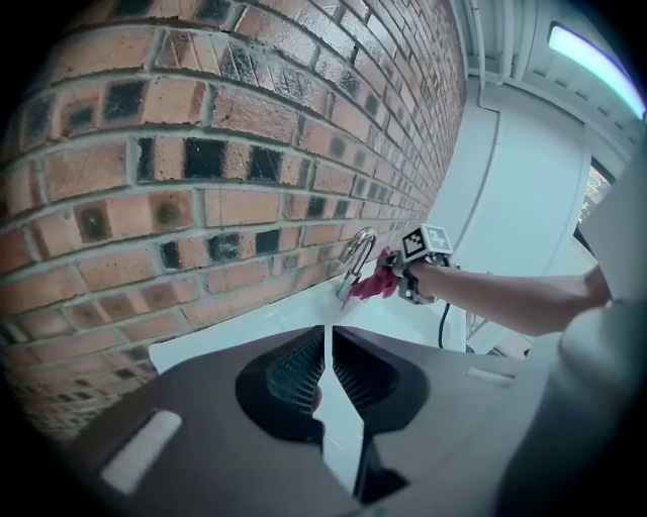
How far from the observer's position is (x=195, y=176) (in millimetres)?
130

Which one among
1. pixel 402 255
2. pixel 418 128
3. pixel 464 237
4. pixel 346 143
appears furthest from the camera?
pixel 464 237

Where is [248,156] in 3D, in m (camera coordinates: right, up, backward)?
(-0.097, 0.126, -0.160)

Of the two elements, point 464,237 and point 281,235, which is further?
point 464,237

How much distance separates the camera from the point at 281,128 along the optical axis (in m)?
0.17

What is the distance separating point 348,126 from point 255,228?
247mm

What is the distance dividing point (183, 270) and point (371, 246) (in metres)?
0.39

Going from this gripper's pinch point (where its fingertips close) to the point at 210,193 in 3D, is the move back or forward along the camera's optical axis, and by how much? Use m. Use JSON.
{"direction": "forward", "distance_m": 0.043}

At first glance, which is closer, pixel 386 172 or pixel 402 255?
pixel 402 255

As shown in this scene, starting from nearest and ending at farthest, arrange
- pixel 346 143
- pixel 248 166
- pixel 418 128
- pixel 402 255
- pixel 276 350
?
pixel 276 350 → pixel 248 166 → pixel 346 143 → pixel 402 255 → pixel 418 128

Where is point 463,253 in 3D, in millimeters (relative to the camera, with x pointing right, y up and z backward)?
(1306, 17, -1157)

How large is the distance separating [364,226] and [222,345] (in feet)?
1.57

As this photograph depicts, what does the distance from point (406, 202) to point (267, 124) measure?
0.69 m

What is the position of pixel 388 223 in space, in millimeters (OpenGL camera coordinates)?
(270, 138, -618)

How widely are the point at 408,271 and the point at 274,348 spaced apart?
301 millimetres

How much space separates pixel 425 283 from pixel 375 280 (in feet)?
0.51

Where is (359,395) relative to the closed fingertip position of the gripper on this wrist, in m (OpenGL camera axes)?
(0.013, -0.033, 0.036)

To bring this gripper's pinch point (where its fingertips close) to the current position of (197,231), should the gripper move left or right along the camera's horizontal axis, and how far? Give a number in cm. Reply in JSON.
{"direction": "left", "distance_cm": 17.3}

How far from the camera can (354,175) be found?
31.5cm

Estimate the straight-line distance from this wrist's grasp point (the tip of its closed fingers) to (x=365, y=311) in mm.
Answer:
405

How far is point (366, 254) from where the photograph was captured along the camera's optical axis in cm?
40.2

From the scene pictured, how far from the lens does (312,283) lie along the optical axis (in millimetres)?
431

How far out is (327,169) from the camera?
25.6cm

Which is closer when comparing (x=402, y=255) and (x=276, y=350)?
(x=276, y=350)

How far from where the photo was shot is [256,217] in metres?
0.21

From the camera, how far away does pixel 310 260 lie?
368 millimetres

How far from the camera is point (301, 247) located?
0.32 m
